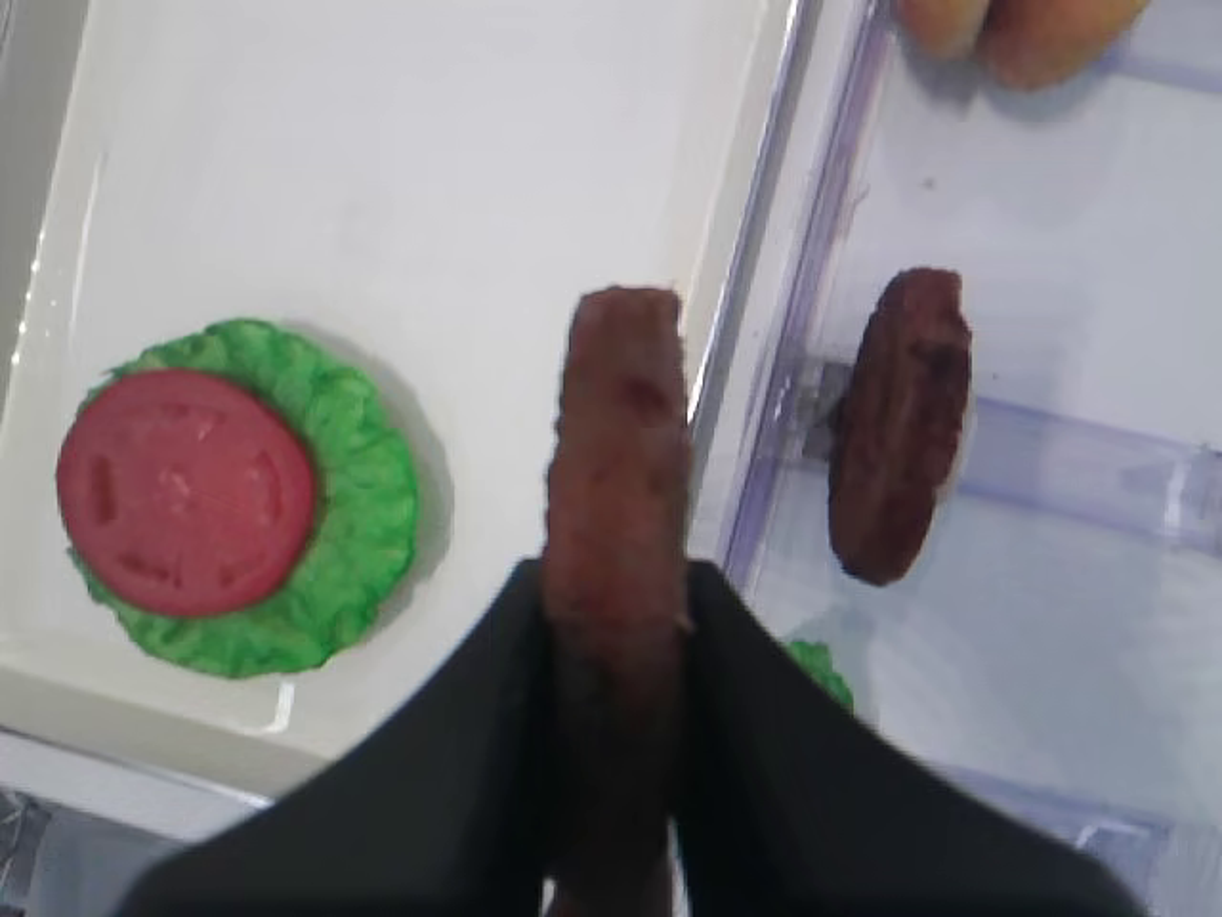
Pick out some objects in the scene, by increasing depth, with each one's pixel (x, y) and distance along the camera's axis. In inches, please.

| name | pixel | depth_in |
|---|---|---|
| orange-brown toy food | [1026, 44] | 9.8 |
| red toy tomato slice | [182, 491] | 11.9 |
| green toy lettuce | [361, 545] | 12.1 |
| clear plastic organizer | [1056, 629] | 12.3 |
| clear plastic organizer | [1173, 868] | 12.3 |
| white tray | [430, 188] | 12.7 |
| clear plastic organizer | [56, 860] | 13.6 |

